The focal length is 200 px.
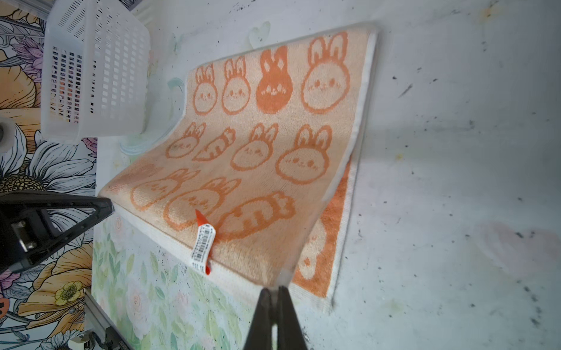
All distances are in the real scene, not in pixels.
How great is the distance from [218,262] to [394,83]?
18.6 cm

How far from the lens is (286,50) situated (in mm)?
214

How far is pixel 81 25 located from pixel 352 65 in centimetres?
60.6

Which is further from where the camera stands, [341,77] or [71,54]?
[71,54]

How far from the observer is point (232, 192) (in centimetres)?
17.3

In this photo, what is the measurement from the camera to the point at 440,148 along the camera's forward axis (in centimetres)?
15.3

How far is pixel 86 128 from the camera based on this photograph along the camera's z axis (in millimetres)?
308

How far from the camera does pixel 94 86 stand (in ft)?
1.021

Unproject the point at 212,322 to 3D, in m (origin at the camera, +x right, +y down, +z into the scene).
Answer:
(-0.099, 0.199, 0.276)

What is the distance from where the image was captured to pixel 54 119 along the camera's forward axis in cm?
49.1

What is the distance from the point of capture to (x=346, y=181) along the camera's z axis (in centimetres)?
18.7

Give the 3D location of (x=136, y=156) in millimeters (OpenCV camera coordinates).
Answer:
(-310, -36, 424)

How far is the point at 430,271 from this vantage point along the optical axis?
0.151 m

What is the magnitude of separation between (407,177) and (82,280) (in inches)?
34.68

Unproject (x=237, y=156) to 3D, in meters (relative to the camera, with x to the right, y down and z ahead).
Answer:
(-0.048, -0.019, 0.221)

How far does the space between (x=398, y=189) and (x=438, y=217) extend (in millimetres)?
32

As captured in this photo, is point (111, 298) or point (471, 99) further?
point (111, 298)

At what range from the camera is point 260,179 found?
18.2 centimetres

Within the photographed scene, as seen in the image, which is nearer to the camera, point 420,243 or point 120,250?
point 420,243

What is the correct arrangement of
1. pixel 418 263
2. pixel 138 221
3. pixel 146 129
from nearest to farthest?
pixel 418 263 < pixel 138 221 < pixel 146 129

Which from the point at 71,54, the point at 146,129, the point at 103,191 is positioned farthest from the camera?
the point at 71,54

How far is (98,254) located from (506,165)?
31.43 inches

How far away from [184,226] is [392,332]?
0.186 m
